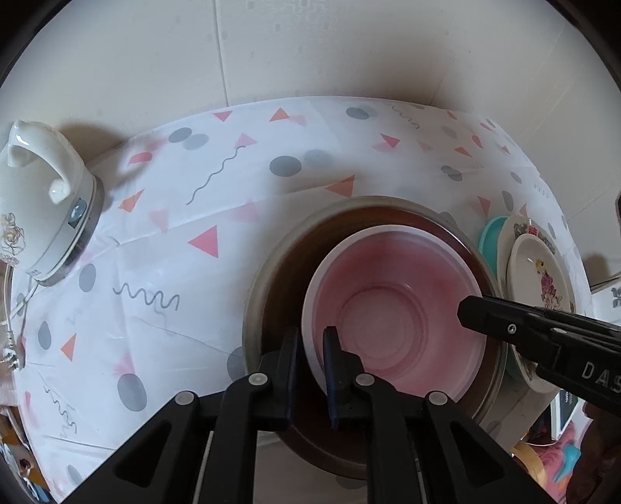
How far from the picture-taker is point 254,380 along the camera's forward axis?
7.3 centimetres

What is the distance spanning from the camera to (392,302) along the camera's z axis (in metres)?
0.163

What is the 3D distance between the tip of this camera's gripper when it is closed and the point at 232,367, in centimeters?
7.0

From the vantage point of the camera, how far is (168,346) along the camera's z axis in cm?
15.5

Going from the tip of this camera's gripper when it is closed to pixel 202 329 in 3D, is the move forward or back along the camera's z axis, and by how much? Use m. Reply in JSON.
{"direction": "forward", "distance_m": 0.033}

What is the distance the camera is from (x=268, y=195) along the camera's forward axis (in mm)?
211

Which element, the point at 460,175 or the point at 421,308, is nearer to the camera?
the point at 421,308

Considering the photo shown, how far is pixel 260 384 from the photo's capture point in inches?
2.82

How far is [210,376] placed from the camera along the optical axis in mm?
152

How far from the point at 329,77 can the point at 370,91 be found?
0.084 m

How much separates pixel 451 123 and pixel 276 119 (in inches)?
12.23

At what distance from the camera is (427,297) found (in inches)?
6.11

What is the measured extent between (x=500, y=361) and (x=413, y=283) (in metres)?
0.090

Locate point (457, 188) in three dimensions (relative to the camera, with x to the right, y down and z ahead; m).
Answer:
(0.189, -0.100, 0.243)

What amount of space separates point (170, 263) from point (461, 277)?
0.728ft

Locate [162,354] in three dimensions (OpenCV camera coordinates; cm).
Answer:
(-11.3, 6.7, 15.2)

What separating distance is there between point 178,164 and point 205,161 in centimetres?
3.4

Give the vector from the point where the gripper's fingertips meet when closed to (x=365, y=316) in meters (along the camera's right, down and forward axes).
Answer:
(0.041, -0.001, 0.029)

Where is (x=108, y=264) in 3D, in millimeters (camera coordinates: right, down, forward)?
(-191, -3, 170)

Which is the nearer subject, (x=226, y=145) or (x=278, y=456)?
(x=278, y=456)

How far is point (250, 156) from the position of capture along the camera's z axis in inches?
8.96

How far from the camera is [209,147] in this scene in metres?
0.230

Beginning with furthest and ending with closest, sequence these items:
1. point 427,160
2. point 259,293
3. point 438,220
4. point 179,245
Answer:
point 427,160, point 179,245, point 438,220, point 259,293

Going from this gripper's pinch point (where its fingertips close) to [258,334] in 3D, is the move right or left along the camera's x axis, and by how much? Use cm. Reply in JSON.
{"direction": "left", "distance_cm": 2.4}

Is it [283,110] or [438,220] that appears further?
[283,110]

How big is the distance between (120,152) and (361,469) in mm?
415

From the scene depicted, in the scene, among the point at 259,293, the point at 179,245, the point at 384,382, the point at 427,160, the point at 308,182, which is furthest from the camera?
the point at 427,160
